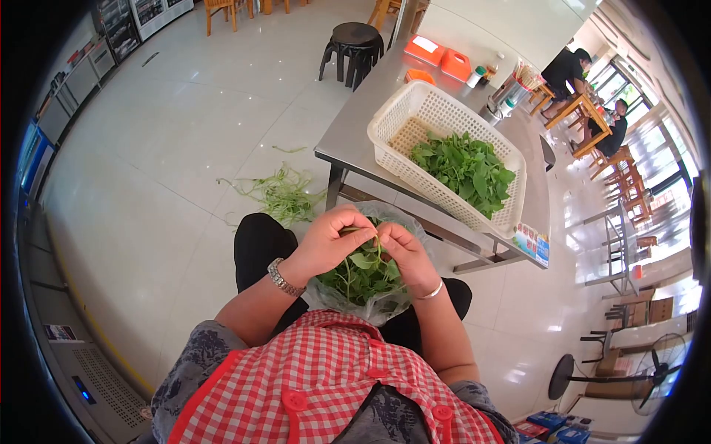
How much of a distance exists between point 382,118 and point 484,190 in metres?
0.281

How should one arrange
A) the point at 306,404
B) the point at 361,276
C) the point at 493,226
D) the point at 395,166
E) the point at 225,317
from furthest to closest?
the point at 361,276 > the point at 395,166 > the point at 493,226 > the point at 225,317 > the point at 306,404

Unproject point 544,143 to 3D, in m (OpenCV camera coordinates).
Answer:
(1.214, -0.561, 1.065)

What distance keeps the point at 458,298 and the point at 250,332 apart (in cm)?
50.2

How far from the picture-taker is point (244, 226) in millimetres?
487

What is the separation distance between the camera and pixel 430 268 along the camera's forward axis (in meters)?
0.339

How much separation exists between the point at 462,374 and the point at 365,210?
1.265 feet

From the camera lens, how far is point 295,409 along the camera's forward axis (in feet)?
0.472

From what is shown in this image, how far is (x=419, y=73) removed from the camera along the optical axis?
640mm

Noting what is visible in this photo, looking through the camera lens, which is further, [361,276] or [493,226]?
[361,276]

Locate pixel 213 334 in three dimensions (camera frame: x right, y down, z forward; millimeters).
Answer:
(-185, 133, 218)

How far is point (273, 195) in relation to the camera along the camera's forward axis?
992mm

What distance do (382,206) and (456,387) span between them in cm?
44.2

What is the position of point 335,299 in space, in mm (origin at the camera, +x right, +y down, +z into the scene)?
(-63, 175, 539)

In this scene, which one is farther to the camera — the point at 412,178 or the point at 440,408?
the point at 412,178

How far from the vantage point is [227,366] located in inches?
6.42

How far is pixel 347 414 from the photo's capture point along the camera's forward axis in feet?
0.522

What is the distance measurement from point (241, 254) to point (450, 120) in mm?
639

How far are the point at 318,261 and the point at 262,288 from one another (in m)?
0.105

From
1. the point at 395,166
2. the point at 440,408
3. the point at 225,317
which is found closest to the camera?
the point at 440,408

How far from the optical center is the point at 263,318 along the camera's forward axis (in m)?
0.298

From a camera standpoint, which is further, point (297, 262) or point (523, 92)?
point (523, 92)

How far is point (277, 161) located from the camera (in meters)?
1.044
